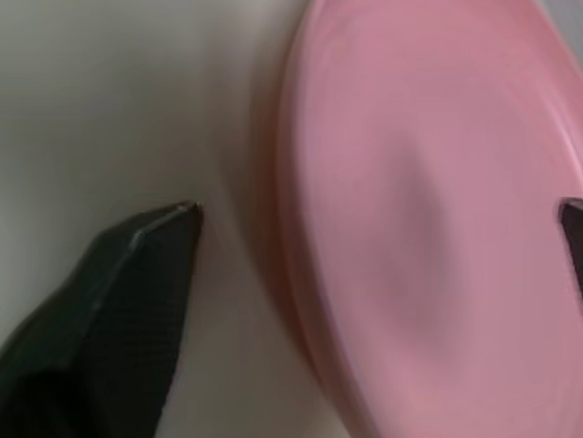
[request] please estimate depth for the surface at [128, 263]
No need to be exact.
[reply] around 7 cm
[request] how far away is the surface at [262, 320] from the camera in this shot
No need to be exact.
[reply] around 10 cm
[request] Pick the nearer of the surface at [356, 150] and the surface at [172, 240].
[reply] the surface at [172, 240]
[request] Estimate, in the real 3D scene, the distance from the surface at [128, 263] to the surface at [356, 150]. No need to be exact.
[reply] around 8 cm
[request] What depth does the camera see the surface at [101, 310] at? No need to be exact.
[reply] around 6 cm
[request] distance camera the surface at [442, 104]
No need to be exact.
[reply] around 17 cm
[request] how far away is the surface at [141, 117] from the camera in this shot
No need to be exact.
[reply] around 10 cm
